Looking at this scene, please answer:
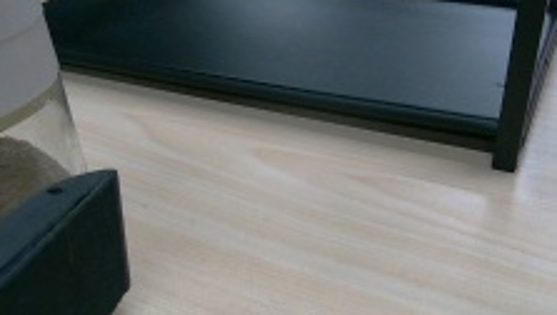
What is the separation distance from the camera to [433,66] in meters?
0.38

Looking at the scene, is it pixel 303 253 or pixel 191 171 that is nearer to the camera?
pixel 303 253

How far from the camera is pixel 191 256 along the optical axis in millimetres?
245

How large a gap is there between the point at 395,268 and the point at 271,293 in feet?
0.18

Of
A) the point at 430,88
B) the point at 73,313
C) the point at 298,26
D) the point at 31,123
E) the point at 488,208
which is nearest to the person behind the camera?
the point at 73,313

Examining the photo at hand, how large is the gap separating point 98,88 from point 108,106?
0.109 ft

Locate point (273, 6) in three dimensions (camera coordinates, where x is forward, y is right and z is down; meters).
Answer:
(0.522, -0.004, -0.145)

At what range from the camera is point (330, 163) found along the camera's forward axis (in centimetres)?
30.4

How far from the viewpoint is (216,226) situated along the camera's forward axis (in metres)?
0.26

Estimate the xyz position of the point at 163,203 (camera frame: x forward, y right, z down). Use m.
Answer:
(0.282, -0.058, 0.024)

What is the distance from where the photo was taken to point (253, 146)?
1.068 ft

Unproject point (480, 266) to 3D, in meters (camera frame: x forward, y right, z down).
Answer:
(0.227, 0.087, 0.047)

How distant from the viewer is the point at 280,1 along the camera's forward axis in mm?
531

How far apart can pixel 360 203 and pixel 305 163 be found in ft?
0.16

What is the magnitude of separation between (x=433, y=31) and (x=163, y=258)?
304mm

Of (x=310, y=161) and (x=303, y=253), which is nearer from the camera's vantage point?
(x=303, y=253)

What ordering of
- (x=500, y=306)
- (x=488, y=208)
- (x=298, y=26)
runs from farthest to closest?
(x=298, y=26), (x=488, y=208), (x=500, y=306)

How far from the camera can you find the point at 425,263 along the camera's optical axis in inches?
9.09

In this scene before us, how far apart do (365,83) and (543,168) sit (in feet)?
0.41

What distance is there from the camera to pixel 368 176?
290mm

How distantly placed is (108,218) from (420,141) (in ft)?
0.84

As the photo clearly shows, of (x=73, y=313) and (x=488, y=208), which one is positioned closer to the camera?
(x=73, y=313)

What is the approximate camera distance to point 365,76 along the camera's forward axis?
0.37 m
